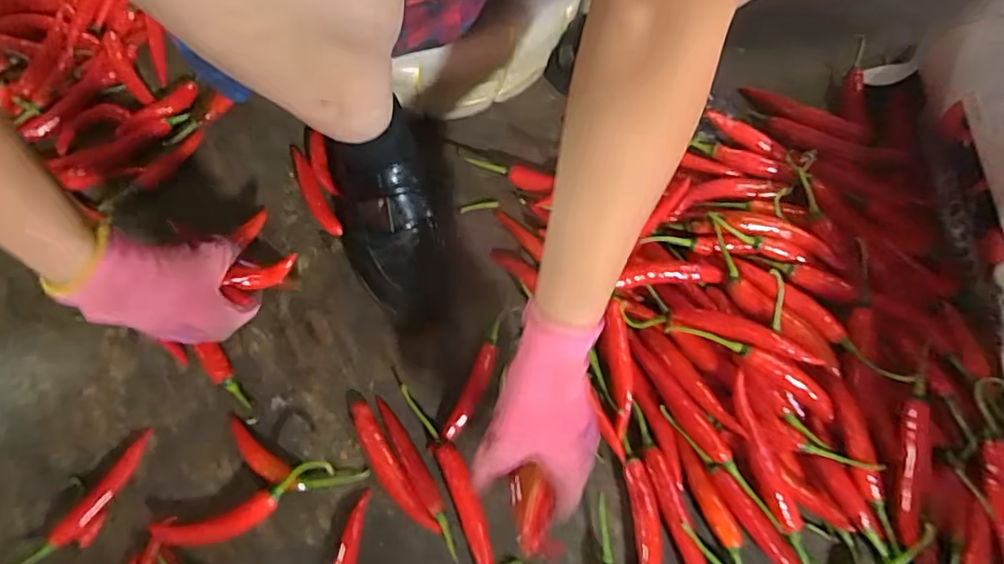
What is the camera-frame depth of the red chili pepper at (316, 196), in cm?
56.5
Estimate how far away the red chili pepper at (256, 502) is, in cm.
46.5
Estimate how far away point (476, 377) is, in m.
0.494
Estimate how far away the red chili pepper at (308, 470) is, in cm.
47.8
